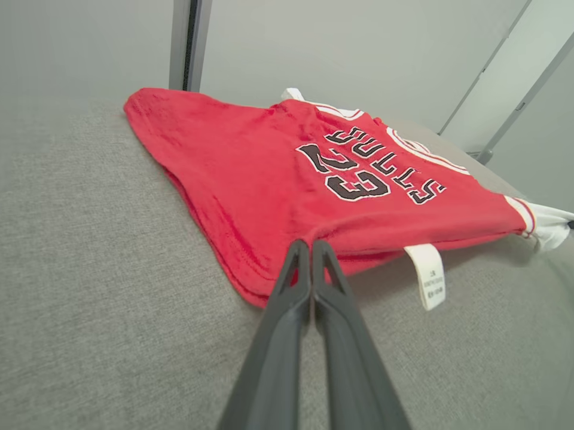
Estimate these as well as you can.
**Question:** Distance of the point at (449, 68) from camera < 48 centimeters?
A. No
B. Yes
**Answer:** A. No

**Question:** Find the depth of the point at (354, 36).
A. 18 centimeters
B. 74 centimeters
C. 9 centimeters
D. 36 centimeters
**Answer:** B. 74 centimeters

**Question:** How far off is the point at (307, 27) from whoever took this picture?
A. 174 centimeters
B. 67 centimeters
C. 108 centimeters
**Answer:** B. 67 centimeters

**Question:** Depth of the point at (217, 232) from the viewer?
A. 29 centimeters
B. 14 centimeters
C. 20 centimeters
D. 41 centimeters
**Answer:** C. 20 centimeters

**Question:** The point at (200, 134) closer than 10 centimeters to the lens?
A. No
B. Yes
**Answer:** A. No

